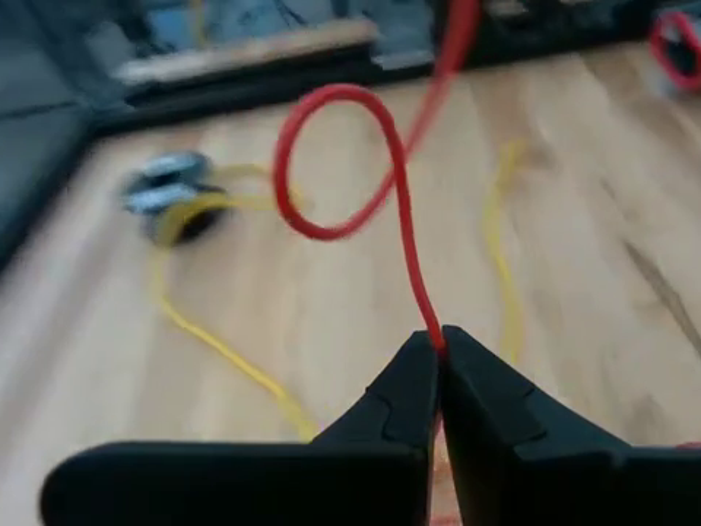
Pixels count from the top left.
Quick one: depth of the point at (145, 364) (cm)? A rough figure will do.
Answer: 28 cm
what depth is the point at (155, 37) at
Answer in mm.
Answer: 2568 mm
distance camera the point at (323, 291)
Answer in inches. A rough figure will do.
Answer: 11 in
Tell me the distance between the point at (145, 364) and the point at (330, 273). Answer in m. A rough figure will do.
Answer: 0.12 m
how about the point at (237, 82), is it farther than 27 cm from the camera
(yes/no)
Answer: Yes
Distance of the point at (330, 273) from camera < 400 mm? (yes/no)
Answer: Yes
